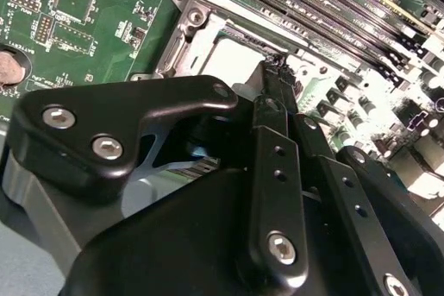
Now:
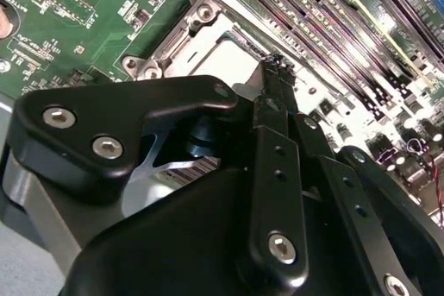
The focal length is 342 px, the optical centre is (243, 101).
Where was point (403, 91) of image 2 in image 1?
[419, 51]
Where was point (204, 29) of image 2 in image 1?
[199, 33]
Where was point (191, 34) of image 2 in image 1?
[188, 41]
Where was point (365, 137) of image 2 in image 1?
[390, 106]
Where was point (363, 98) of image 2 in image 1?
[378, 67]
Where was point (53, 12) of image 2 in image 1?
[57, 48]
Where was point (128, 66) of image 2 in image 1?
hidden
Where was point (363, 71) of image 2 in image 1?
[371, 39]
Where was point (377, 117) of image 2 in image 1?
[396, 84]
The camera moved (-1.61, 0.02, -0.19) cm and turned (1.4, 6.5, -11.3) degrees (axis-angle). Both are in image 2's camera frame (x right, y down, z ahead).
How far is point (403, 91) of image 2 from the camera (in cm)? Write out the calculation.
In image 1: (419, 51)
Lens distortion: small
Without the rotation = (419, 51) rotated by (-1.4, -6.5, 11.3) degrees = (377, 92)
Disparity in x = 377 - 403 = -26 px
Pixels from centre = 377 - 243 = 134 px
Depth = (focal length × move right - pixels from centre × move ahead) / disparity = (342 × (-1.61) - 134 × (-0.19)) / (-26) = (-550.62 - (-25.46)) / (-26) = -525.16 / (-26) = 20.2 cm
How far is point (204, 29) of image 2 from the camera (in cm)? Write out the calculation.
In image 1: (199, 33)
Lens distortion: small
Without the rotation = (199, 33) rotated by (-1.4, -6.5, 11.3) degrees = (173, 29)
Disparity in x = 173 - 204 = -31 px
Pixels from centre = 173 - 243 = -70 px
Depth = (focal length × move right - pixels from centre × move ahead) / disparity = (342 × (-1.61) - (-70) × (-0.19)) / (-31) = (-550.62 - 13.3) / (-31) = -563.92 / (-31) = 18.2 cm
